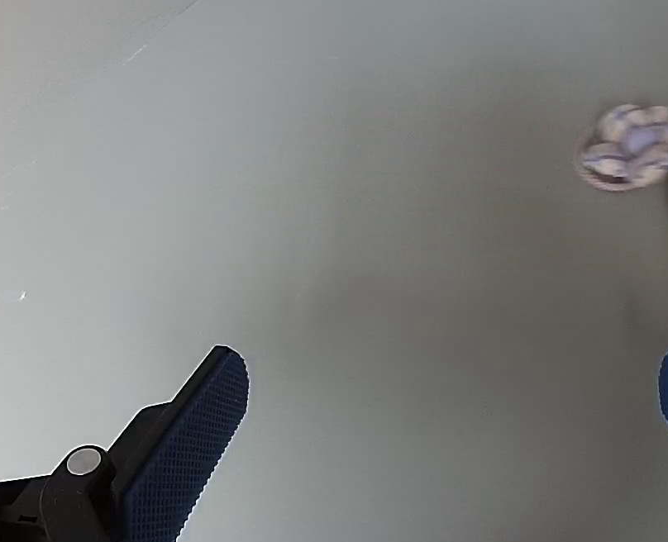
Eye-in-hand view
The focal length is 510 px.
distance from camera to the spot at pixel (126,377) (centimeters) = 16.0
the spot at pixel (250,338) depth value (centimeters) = 15.4
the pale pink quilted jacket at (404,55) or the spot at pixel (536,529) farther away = not in frame
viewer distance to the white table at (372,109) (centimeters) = 18.9
